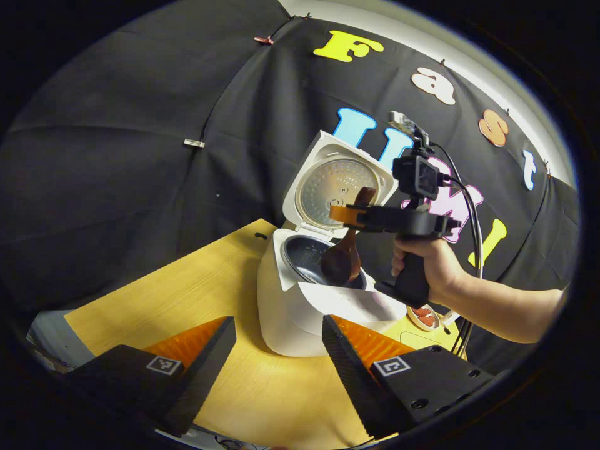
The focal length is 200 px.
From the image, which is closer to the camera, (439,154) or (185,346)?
(185,346)

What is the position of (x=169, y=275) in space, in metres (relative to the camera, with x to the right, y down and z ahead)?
(-0.258, 0.117, 0.326)

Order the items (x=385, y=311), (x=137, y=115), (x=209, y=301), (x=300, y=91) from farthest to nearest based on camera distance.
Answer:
(x=300, y=91) > (x=137, y=115) > (x=209, y=301) > (x=385, y=311)

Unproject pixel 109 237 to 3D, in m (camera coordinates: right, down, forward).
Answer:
(-0.699, 0.051, 0.486)

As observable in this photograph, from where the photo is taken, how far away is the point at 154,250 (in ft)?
2.450

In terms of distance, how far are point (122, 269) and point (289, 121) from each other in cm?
102.4

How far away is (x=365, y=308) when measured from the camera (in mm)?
244

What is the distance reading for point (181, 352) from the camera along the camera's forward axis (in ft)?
0.246

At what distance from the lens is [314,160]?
38.7cm

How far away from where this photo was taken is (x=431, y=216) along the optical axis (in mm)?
175

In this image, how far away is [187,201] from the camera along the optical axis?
0.782 m

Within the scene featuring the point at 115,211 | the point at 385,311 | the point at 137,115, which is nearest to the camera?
the point at 385,311

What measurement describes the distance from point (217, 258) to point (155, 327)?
0.866 feet

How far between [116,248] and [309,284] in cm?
78.2

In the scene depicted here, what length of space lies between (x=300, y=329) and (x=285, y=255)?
0.507ft

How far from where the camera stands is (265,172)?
0.798 metres

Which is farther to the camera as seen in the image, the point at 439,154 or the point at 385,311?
the point at 439,154

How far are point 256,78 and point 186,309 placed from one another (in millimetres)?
988

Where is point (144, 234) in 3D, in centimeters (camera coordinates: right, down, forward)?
(-65.5, 4.1, 65.7)

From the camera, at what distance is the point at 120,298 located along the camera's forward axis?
0.696ft

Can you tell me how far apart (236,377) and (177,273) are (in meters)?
0.262

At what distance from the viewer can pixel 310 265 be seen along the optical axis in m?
0.516

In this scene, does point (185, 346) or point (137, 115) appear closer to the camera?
point (185, 346)
